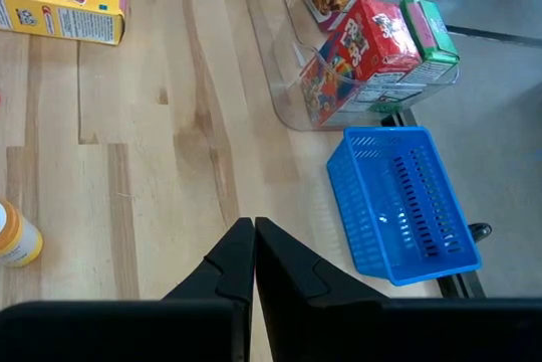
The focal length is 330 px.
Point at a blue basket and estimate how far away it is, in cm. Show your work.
Pixel: (413, 246)
Endpoints: (342, 218), (450, 187)
Size in pixels = sqrt((450 - 342)**2 + (218 - 187)**2) = 112 px
Actual size ~ 11.6 cm
Depth = focal length * actual size / size in pixels = 330 * 11.6 / 112 = 34.2 cm
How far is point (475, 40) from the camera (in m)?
1.873
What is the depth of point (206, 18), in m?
0.403
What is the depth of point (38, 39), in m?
0.326
